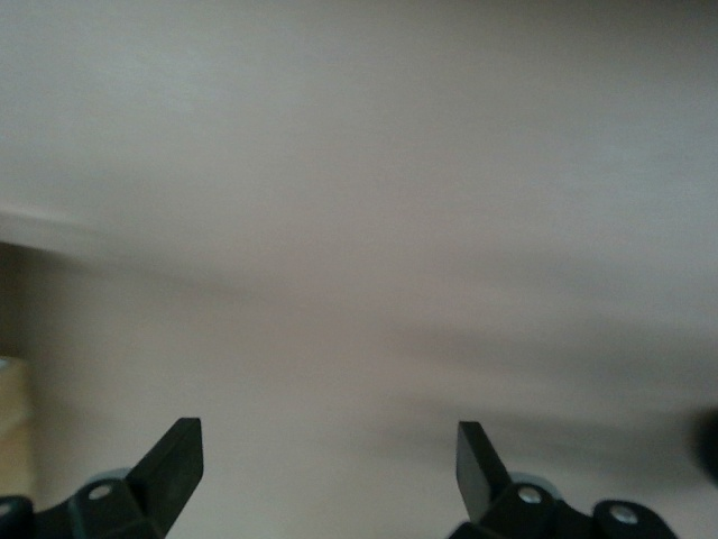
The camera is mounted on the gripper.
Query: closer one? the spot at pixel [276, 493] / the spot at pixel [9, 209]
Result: the spot at pixel [9, 209]
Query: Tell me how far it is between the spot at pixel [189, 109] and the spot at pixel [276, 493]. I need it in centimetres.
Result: 44.1 centimetres
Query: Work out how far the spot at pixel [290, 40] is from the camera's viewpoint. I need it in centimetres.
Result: 39.3 centimetres
